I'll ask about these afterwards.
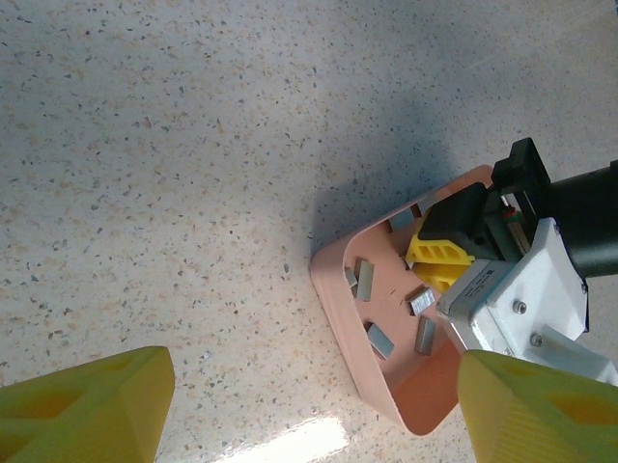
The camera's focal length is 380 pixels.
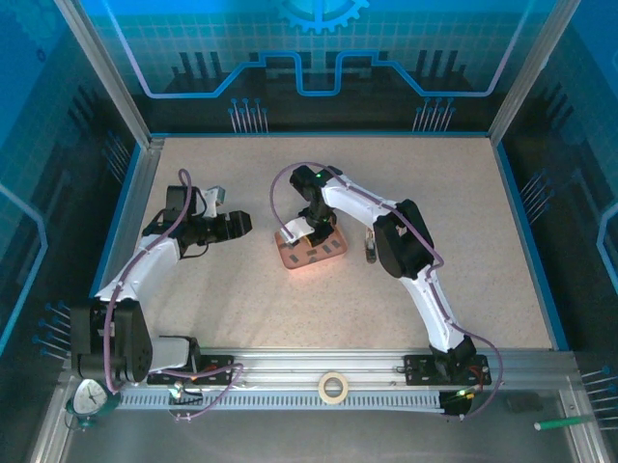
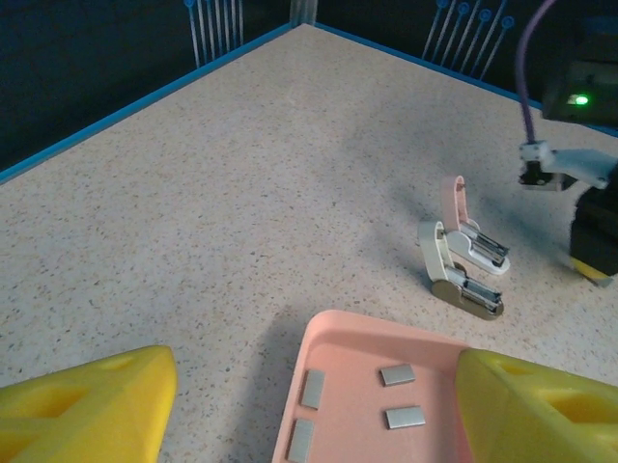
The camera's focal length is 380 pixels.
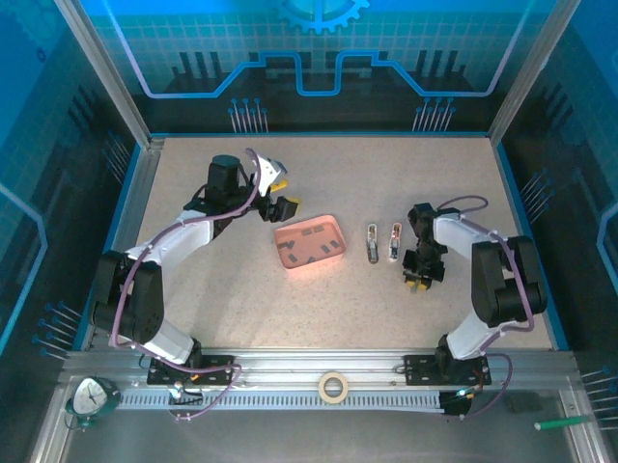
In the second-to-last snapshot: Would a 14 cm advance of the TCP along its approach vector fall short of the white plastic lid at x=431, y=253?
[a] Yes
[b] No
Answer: [a] Yes
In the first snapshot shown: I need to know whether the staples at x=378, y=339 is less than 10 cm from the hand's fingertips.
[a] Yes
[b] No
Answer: [b] No
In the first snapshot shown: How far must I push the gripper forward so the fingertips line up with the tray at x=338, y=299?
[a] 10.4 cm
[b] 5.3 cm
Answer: [a] 10.4 cm
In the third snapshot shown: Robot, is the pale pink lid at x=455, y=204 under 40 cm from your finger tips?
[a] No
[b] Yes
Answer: [b] Yes
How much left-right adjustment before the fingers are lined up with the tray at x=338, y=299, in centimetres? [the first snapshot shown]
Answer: Right 1.3 cm.
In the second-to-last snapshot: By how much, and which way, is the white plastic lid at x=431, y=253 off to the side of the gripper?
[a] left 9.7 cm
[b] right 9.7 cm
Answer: [b] right 9.7 cm
